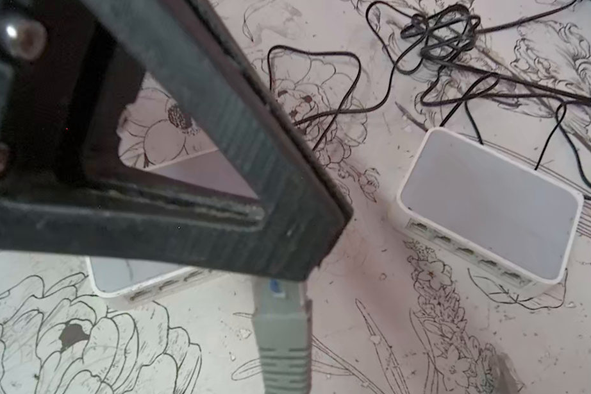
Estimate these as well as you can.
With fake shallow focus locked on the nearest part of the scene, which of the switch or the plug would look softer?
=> the switch
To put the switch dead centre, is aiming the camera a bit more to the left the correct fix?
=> no
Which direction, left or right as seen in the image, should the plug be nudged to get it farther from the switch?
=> left
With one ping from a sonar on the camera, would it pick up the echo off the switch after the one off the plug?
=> yes
